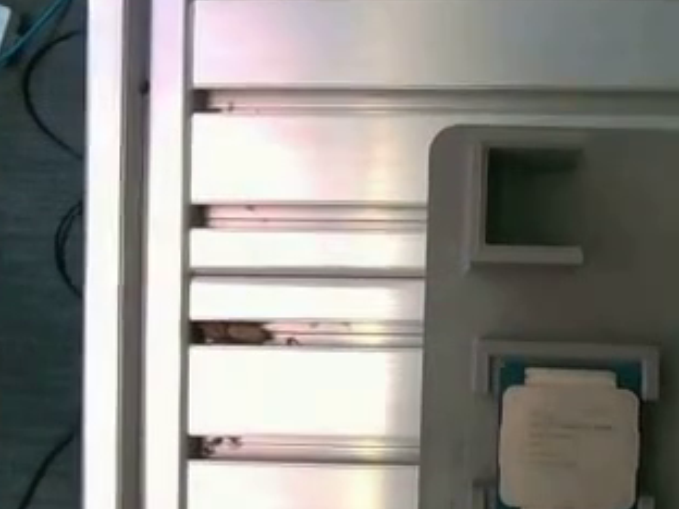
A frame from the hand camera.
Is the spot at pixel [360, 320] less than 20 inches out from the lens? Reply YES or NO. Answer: YES
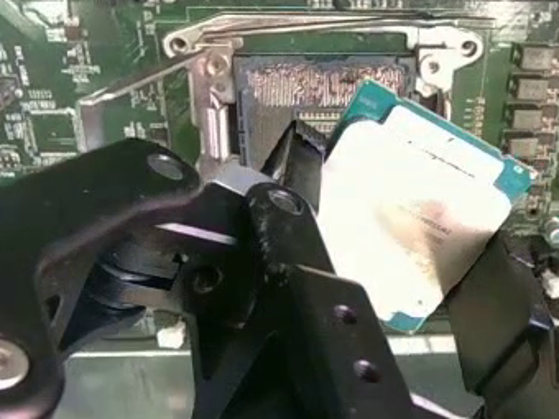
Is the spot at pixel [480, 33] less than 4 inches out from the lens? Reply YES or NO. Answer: NO
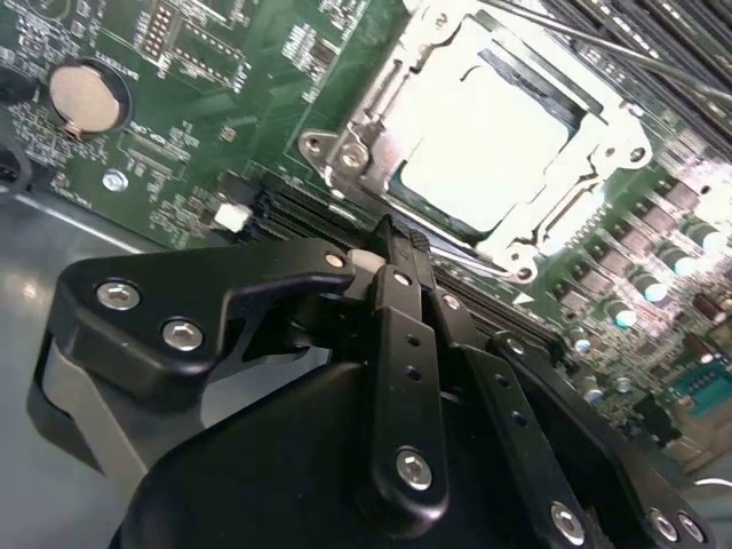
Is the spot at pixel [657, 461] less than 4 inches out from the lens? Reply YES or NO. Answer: NO
